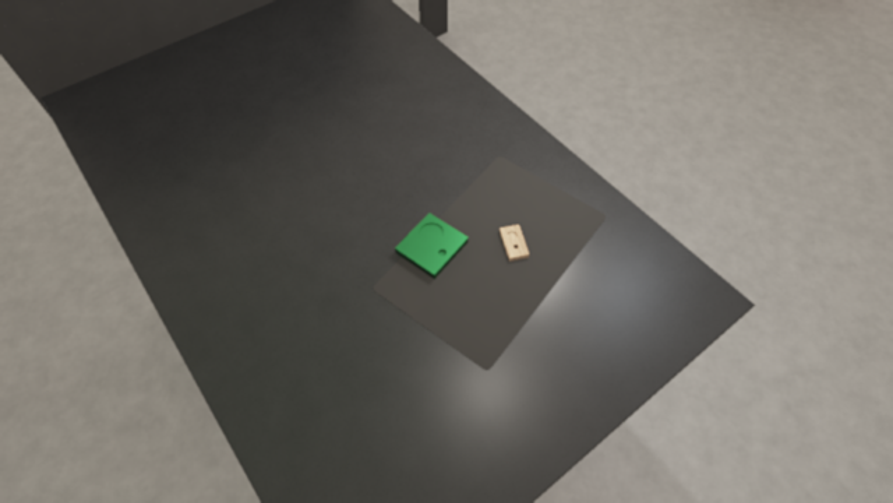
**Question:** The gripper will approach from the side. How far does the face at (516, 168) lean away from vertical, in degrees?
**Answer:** 88

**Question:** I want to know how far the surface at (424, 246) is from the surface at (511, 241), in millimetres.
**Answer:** 181

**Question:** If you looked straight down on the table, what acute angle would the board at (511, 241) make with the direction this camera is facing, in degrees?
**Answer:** 12

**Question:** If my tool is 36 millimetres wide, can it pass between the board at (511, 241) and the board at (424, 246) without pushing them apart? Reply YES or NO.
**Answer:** YES

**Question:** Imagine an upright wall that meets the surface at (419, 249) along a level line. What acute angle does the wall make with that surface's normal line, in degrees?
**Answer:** 1

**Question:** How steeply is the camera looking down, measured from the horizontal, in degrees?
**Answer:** 57

